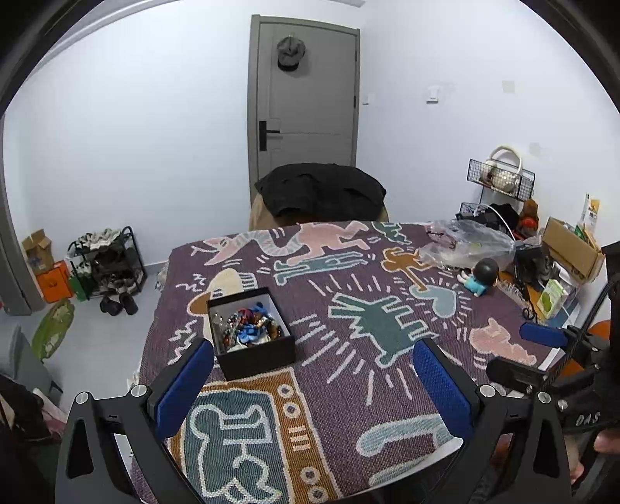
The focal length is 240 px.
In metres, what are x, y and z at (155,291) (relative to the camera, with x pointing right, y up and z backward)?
(-1.224, -0.169, -1.574)

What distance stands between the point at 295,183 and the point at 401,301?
57.2 cm

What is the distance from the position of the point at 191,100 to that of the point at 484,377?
198.8cm

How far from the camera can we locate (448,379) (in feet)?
0.25

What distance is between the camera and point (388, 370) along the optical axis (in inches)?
12.14

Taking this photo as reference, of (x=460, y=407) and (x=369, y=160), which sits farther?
(x=369, y=160)

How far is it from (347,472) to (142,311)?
1.73 meters

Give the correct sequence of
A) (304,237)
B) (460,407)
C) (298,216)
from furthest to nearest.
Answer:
(298,216)
(304,237)
(460,407)

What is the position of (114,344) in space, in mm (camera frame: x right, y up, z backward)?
(-1280, -485, -1097)

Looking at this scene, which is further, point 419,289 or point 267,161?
point 267,161

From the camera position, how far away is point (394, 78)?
112.4cm

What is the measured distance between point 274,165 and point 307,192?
1.05 meters

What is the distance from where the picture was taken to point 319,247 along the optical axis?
2.036 ft

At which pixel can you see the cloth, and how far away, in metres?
(349, 280), 0.501 metres

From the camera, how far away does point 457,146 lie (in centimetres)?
90.2

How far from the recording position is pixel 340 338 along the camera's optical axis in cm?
36.3

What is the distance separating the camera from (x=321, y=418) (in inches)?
9.85

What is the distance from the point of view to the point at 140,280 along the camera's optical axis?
5.186 feet
